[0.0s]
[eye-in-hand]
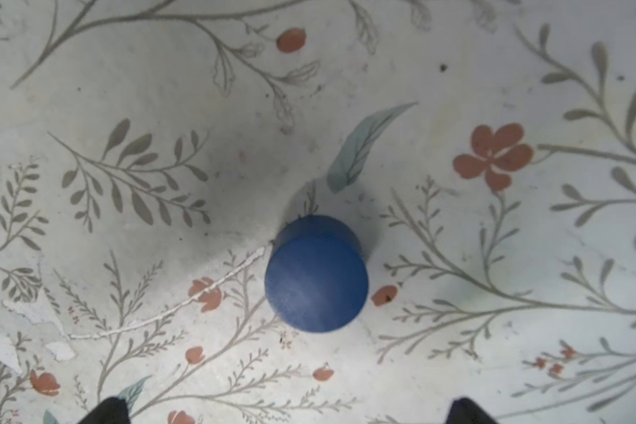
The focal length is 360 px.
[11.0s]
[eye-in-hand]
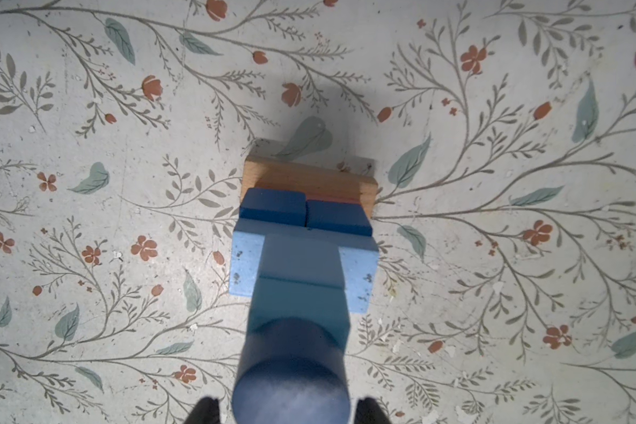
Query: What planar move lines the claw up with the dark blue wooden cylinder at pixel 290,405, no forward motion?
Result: right by 0.1 cm and up by 0.8 cm
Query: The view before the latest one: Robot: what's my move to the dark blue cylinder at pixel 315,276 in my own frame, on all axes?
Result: right by 0.9 cm, up by 2.6 cm and forward by 2.2 cm
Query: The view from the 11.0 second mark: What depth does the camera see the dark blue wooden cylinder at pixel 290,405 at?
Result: 8.8 cm
